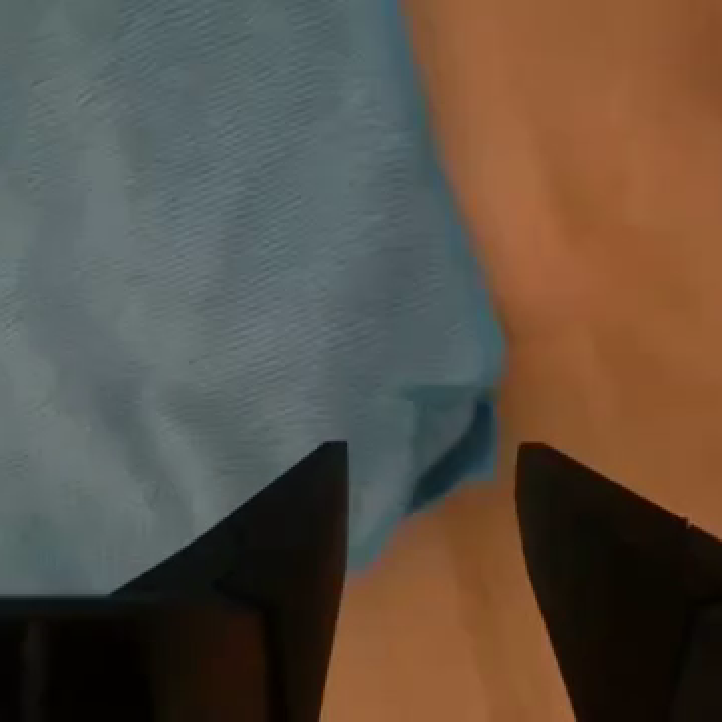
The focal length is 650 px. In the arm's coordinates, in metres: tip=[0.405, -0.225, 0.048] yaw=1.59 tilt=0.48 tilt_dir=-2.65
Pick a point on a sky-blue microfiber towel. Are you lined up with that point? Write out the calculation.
Sky-blue microfiber towel: pixel (121, 279)
Spot straight below the gripper: (476, 461)
Error right in the image ≈ -0.097 m
Error up in the image ≈ 0.048 m
Image right, in the arm's axes = (cos(yaw), sin(yaw)) = (cos(1.59), sin(1.59)) = (-0.019, 1.000)
Image up, in the arm's axes = (-sin(yaw), cos(yaw)) = (-1.000, -0.019)
Move = error right * image right + error up * image up = -0.097 * (-0.019, 1.000) + 0.048 * (-1.000, -0.019) = (-0.046, -0.098) m
New position = tip + move = (0.405, -0.225) + (-0.046, -0.098) = (0.359, -0.323) m
Length of the move = sqrt((-0.046)^2 + (-0.098)^2) = 0.108 m
Lined up (within 0.02 m)? 0.108 >= 0.02, so no
